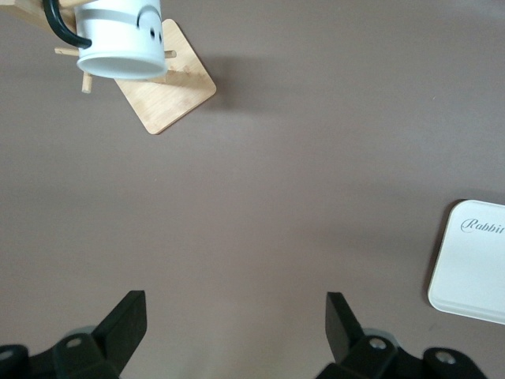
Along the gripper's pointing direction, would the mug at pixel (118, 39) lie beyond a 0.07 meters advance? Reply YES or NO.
YES.
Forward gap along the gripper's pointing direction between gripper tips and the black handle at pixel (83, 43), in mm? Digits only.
146
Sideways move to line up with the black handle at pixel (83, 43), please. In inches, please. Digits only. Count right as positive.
-6.1
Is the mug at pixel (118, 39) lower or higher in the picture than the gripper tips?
Higher.
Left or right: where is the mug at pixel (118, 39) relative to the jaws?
left
